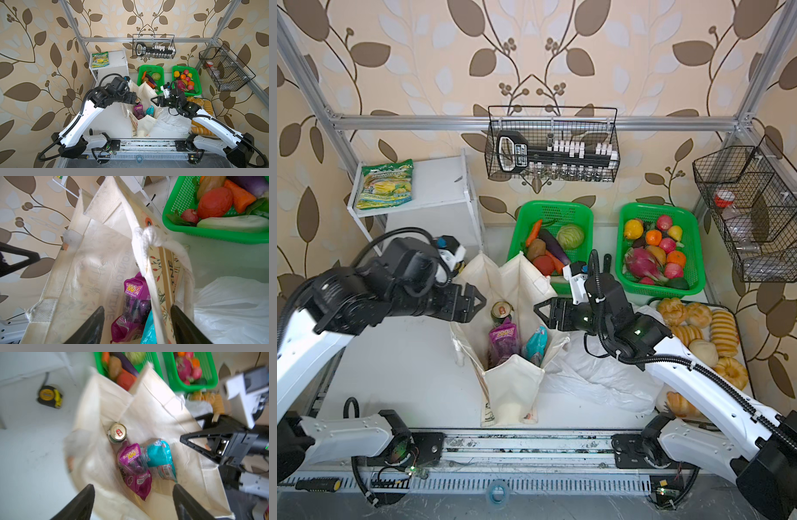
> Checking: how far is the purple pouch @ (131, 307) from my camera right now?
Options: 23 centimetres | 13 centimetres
23 centimetres
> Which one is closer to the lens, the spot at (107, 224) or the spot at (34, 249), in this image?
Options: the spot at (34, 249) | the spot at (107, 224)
the spot at (107, 224)
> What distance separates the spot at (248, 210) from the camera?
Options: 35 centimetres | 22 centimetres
22 centimetres
